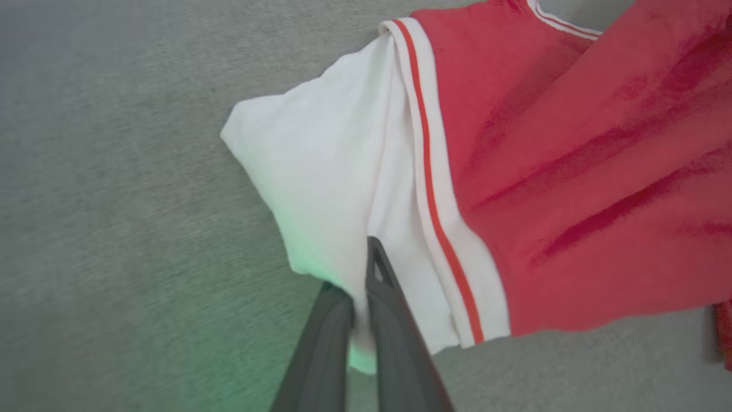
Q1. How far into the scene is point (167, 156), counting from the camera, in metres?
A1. 0.136 metres

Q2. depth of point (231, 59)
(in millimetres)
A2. 156 millimetres

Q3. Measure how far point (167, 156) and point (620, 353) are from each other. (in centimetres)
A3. 25.1 centimetres

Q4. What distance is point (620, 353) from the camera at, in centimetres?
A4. 13.9 centimetres

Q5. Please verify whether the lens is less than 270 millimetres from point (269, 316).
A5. Yes

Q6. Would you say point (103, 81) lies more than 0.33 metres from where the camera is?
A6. No

